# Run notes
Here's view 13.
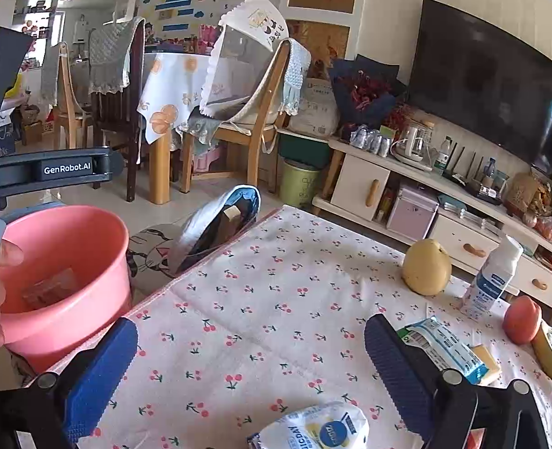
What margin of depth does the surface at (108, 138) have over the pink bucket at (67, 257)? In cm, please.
109.5

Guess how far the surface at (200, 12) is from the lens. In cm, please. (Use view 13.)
167.4

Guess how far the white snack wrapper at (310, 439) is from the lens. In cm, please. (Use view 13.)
16.4

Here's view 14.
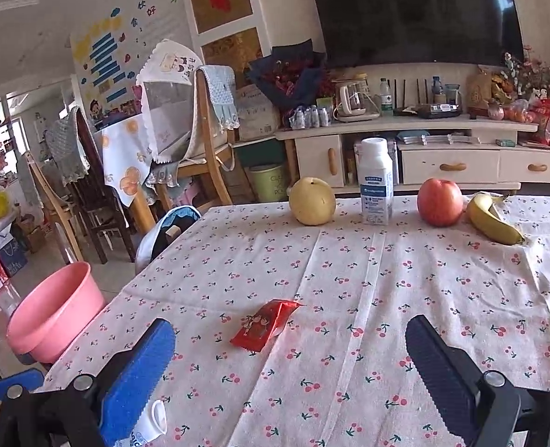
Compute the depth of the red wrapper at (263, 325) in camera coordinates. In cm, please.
28.2

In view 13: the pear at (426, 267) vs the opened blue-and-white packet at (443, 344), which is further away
pear

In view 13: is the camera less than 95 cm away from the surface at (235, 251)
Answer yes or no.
yes

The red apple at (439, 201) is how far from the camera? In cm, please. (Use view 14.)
37.9

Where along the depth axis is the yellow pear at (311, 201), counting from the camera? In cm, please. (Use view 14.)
46.4

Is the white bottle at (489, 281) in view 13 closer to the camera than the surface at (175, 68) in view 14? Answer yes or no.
yes

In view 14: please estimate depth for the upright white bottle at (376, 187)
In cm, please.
41.8

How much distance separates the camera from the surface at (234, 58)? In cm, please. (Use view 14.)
163.8

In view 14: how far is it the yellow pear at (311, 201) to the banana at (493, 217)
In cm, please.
29.0

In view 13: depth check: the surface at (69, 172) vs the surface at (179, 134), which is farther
surface at (179, 134)

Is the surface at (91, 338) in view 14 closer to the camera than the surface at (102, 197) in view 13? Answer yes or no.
yes

